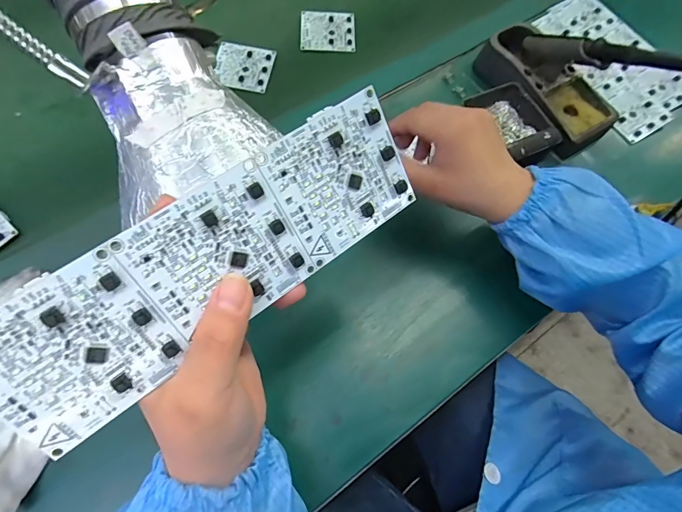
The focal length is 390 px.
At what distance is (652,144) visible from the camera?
575 mm

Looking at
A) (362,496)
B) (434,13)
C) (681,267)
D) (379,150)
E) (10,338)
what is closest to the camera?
(10,338)

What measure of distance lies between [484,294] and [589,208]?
127 mm

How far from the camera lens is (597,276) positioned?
29.8 centimetres

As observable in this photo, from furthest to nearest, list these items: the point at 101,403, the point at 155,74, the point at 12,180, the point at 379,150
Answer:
1. the point at 12,180
2. the point at 155,74
3. the point at 379,150
4. the point at 101,403

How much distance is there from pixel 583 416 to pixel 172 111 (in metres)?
0.56

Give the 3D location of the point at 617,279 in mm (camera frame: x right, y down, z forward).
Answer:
(212, 18, 298)

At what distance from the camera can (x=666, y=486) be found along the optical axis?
0.766ft

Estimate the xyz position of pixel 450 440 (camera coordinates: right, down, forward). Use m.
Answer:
(0.146, 0.246, 0.517)

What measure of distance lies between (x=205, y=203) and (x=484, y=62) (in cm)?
45.3

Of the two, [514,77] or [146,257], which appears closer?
[146,257]

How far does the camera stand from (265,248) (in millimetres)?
188

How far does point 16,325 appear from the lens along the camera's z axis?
0.486 ft

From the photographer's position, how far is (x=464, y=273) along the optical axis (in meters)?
0.41

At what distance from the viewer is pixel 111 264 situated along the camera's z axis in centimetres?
15.8

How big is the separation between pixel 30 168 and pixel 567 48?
58.7cm

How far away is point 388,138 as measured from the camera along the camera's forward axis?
8.05 inches

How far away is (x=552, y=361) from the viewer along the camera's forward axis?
1.08 m

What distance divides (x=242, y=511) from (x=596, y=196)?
334mm

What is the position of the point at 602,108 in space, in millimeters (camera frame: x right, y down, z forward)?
(300, -169, 446)

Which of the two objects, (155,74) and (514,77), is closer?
(155,74)

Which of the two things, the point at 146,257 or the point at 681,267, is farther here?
the point at 681,267

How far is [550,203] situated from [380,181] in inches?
6.87
